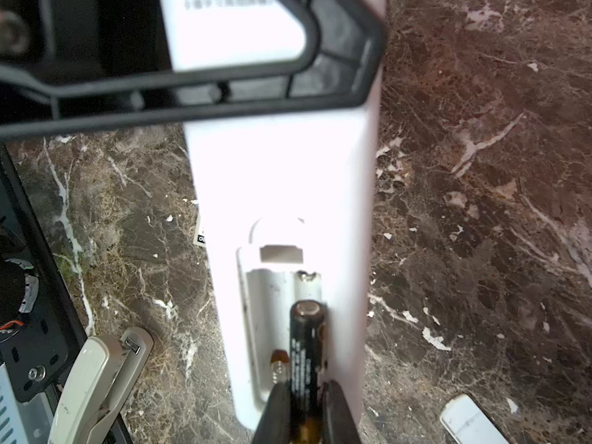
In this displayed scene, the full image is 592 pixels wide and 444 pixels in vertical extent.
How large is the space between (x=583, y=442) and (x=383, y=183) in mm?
204

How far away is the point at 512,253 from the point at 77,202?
0.428 metres

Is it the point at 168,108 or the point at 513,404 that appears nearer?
the point at 168,108

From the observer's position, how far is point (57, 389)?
296 millimetres

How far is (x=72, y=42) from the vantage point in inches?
2.47

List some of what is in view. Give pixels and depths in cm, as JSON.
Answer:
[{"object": "black battery", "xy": [307, 352], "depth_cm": 8.3}, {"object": "small cream remote", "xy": [96, 390], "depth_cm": 23.8}]

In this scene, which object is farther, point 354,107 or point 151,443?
point 151,443

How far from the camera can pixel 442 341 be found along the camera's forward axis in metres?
0.214

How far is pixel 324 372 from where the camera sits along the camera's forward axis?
8.9 cm

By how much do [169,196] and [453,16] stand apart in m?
0.314

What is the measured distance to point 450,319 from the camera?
216mm

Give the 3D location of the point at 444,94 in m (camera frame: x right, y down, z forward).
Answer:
(0.129, -0.102, 0.258)

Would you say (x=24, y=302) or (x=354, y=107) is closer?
(x=354, y=107)

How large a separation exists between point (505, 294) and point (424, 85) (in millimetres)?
174

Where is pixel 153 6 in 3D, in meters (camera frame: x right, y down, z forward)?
(-0.034, -0.049, 0.074)

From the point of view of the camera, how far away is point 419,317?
8.74 inches

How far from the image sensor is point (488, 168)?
0.233 m

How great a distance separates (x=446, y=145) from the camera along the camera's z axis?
9.72 inches
